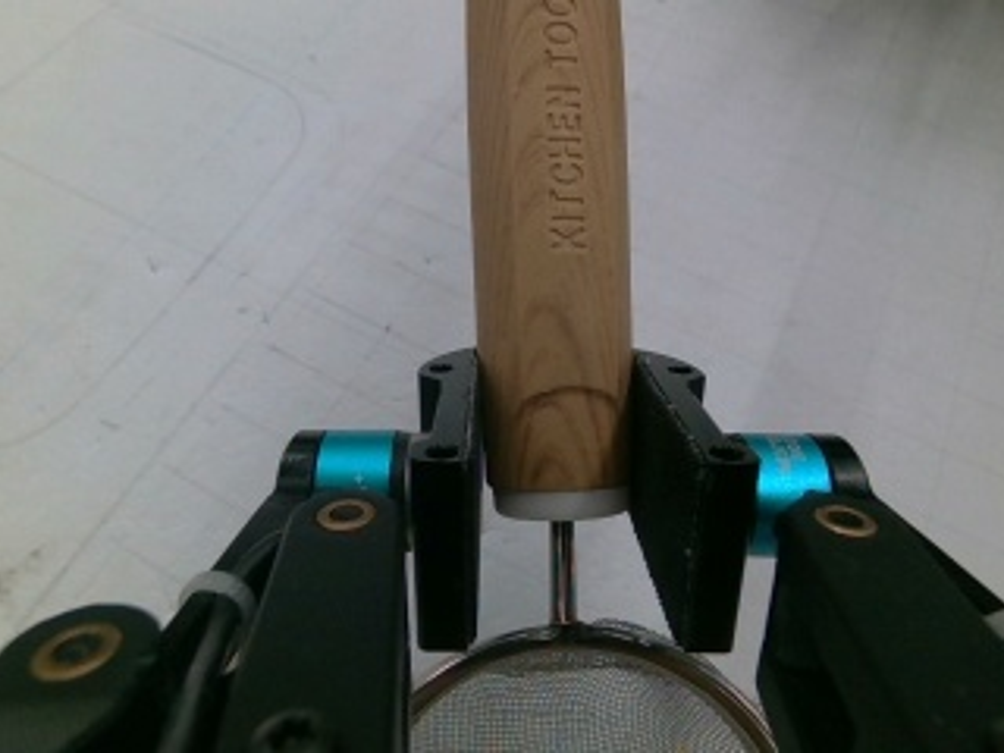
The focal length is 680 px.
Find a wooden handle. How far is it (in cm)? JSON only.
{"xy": [541, 42], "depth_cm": 8.9}
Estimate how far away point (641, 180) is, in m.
0.216
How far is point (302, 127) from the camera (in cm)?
21.9
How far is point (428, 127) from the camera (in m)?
0.222
